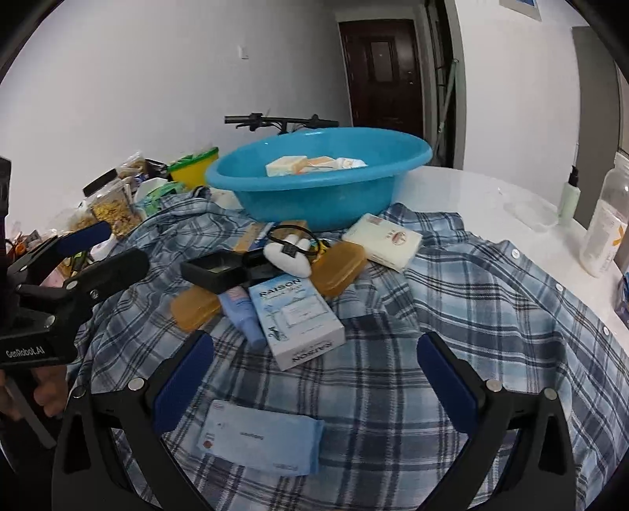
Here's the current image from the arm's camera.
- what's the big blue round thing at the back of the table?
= a plastic basin
- depth from camera for the plaid shirt at (452, 315)
I need it in metres. Number only.
= 0.193
- Report the depth value at the flat blue packet at (262, 442). I need it in metres. Number only.
= 0.116
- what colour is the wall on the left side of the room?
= white
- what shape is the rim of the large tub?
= round
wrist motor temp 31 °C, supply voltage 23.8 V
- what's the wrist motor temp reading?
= The wrist motor is at 31 °C.
